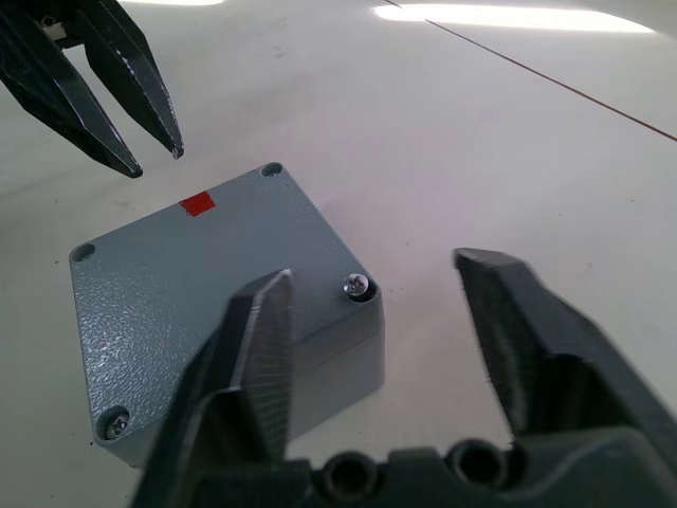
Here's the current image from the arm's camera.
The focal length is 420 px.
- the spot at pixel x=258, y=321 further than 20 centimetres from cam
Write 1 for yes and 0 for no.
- 0
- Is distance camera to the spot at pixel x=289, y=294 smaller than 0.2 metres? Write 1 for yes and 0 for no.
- 1
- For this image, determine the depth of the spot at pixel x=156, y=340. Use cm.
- Approx. 10.7 centimetres.
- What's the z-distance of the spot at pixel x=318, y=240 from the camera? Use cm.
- Approx. 12.2 centimetres.
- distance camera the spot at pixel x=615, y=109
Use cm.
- Approx. 24.5 centimetres.
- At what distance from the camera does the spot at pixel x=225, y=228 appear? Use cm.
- Approx. 13.1 centimetres.
